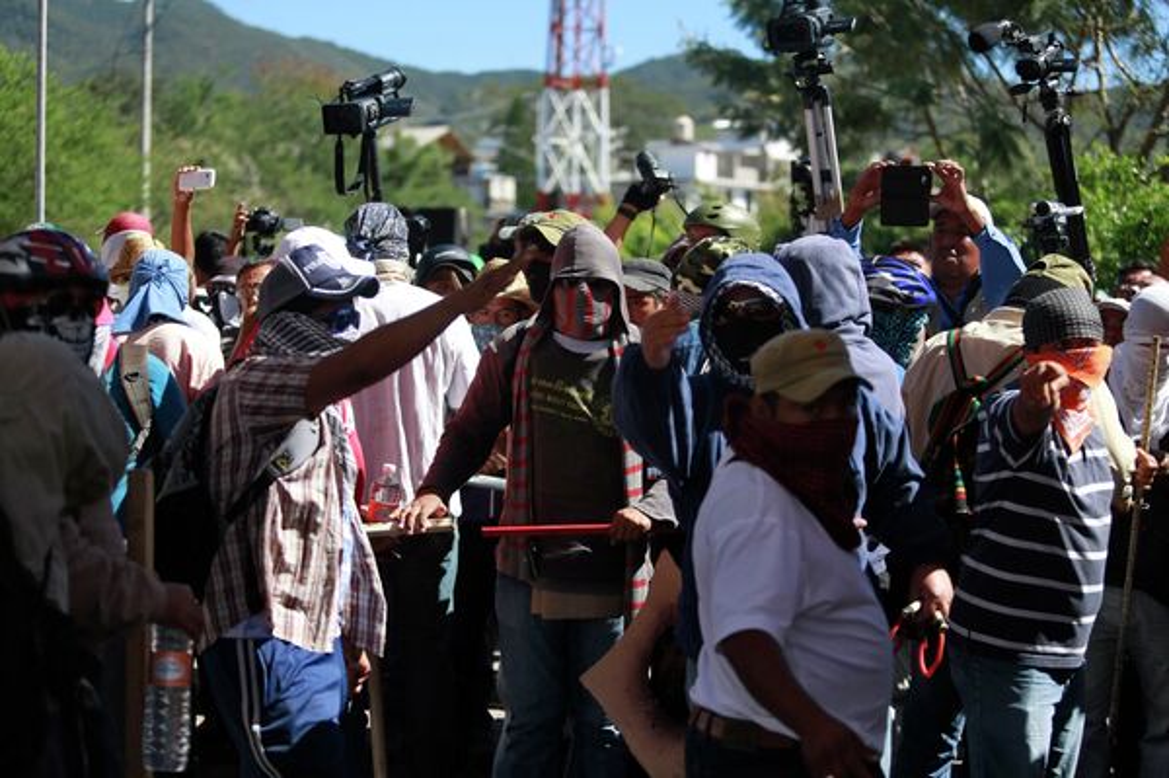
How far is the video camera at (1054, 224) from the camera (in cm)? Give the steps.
Edges: (1027, 217), (1082, 217)
True size ≈ 22.0 cm
Size in pixels = 1082 - 1027 = 55 px
Focal length ≈ 2010 px
Distance from the camera = focal length · true size / size in pixels = 2010 · 22.0 / 55 = 804.0 cm
